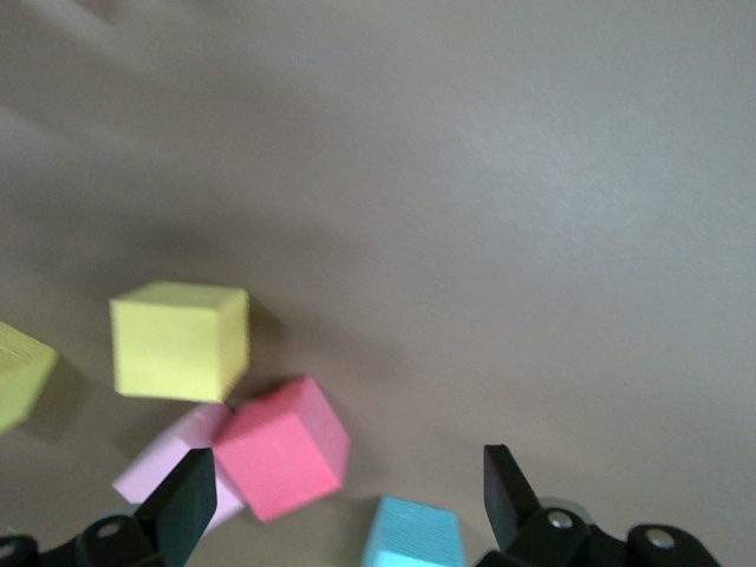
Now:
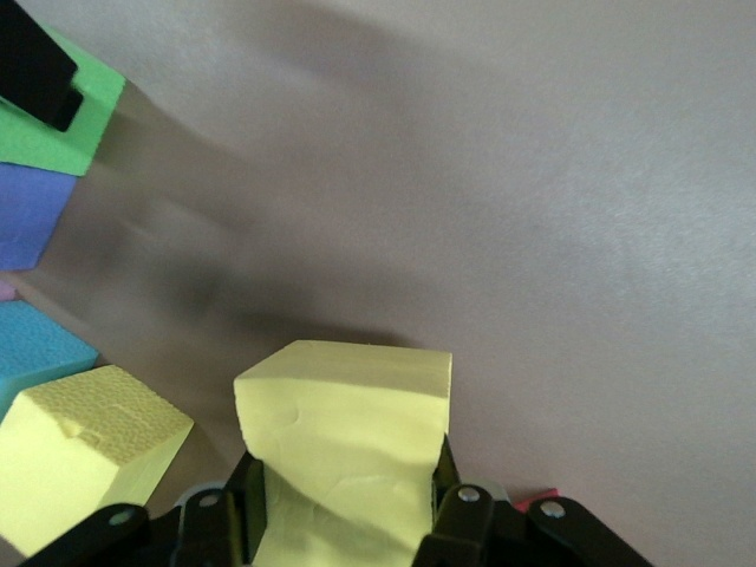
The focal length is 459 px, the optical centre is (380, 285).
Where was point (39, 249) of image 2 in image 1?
out of view
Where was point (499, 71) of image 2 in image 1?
[245, 91]
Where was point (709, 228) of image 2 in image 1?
[387, 199]
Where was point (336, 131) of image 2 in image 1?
[135, 134]
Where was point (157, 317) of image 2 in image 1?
[15, 275]
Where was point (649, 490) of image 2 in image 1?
[365, 368]
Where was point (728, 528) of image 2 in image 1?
[410, 385]
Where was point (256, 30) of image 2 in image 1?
[63, 53]
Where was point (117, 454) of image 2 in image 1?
out of view
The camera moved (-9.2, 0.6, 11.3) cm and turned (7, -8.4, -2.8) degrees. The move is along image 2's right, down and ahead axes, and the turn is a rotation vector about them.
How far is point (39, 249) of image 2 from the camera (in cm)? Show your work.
Same point in image 1: out of view, so can't triangulate
Depth ≈ 25.5 cm
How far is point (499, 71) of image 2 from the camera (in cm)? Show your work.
Same point in image 1: (245, 91)
Lens distortion: small
Corrected for the turn = (245, 91) rotated by (-7, 8.4, 2.8) degrees = (327, 155)
Shift in x = 327 − 499 = -172 px
Pixels from centre = 327 − 380 = -53 px
Depth = (focal length × move right − pixels from centre × move ahead) ÷ shift = (459 × (-9.2) − (-53) × 11.3) ÷ (-172) = (-4222.8 − (-598.9)) ÷ (-172) = -3623.9 ÷ (-172) = 21.1 cm
